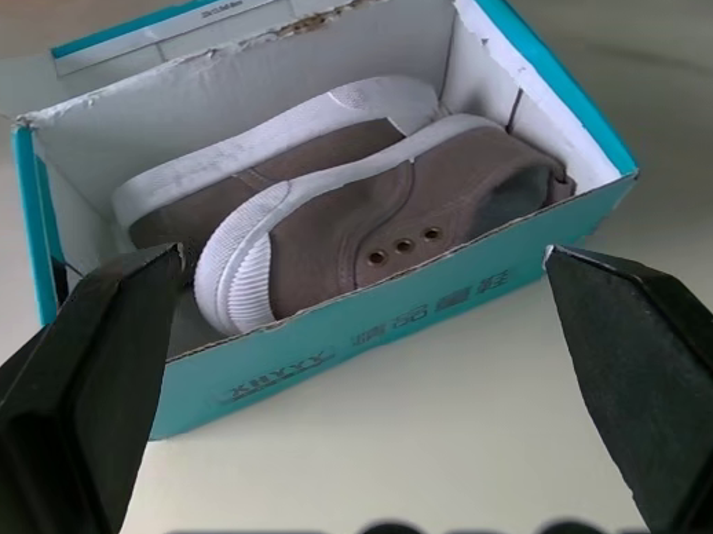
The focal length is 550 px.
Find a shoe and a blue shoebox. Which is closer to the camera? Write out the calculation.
Shoe: pixel (325, 234), depth: about 22.0 cm
Blue shoebox: pixel (120, 101), depth: about 24.2 cm
Depths: 22.0 < 24.2
Closer: shoe
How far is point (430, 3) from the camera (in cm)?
25.0
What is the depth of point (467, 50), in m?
0.259
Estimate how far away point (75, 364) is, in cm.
6.4
